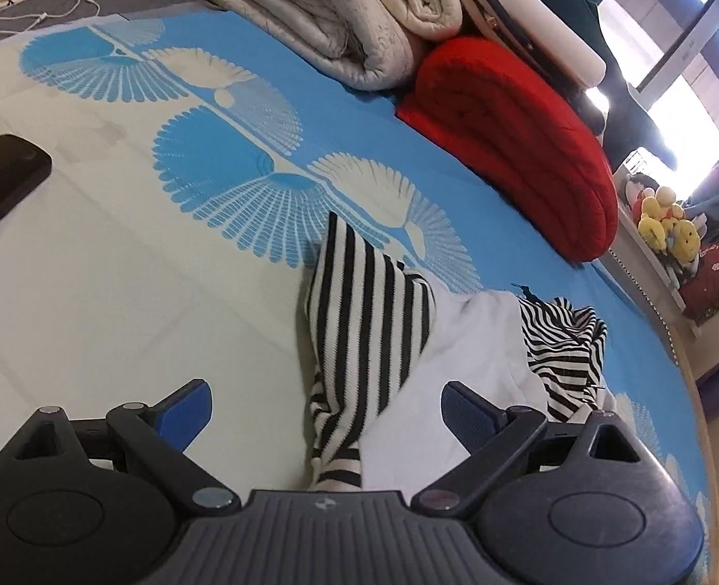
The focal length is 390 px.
which is deeper the point at column 265, row 38 or the point at column 347, row 381
Answer in JSON.

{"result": "point at column 265, row 38"}

Out of the point at column 35, row 132 and the point at column 153, row 128, which one is the farther away? Answer in JSON.

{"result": "point at column 153, row 128"}

Next, the distance between the point at column 59, row 130 and the point at column 265, row 38. Answer in inches. Answer in JSON.

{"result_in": 20.6}

Estimate depth: the point at column 59, row 130. Answer in inches. Answer in JSON.

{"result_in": 10.2}

Is the point at column 559, row 119 less than 20 inches from the camera? Answer in JSON.

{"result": false}

